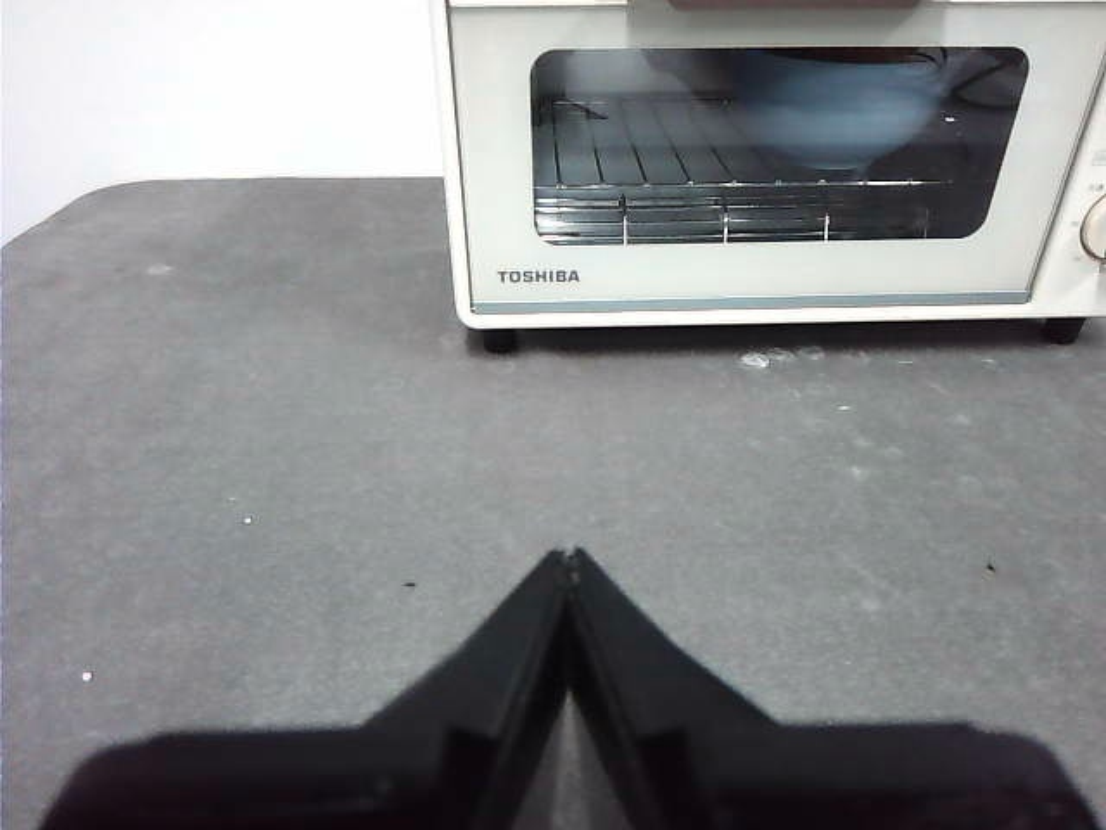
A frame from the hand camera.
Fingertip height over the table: 11.8 centimetres
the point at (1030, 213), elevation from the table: 7.9 centimetres
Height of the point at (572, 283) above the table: 4.7 centimetres
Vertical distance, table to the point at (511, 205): 8.7 centimetres
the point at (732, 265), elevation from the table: 5.4 centimetres
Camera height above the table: 21.0 centimetres
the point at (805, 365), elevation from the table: 0.0 centimetres
